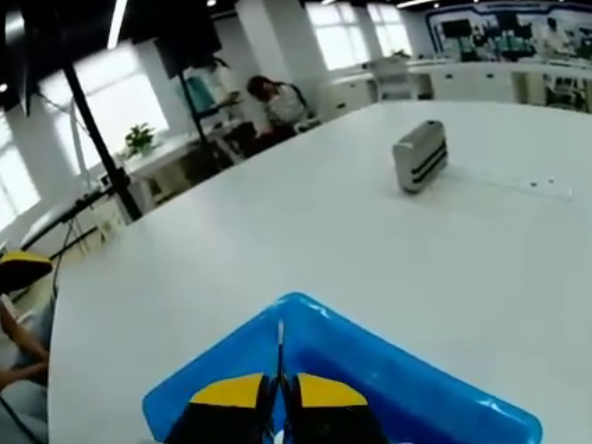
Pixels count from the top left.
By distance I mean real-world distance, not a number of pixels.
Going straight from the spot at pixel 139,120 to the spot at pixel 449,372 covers 450.3 cm.
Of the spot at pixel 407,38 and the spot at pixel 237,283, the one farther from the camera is the spot at pixel 407,38.
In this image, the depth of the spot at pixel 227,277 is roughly 31.5 cm.
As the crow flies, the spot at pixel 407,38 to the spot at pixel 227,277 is 730.6 cm.
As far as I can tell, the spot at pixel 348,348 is 15.0 cm from the camera.
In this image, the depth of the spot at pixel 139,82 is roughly 354.0 cm.
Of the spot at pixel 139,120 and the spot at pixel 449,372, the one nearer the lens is the spot at pixel 449,372.
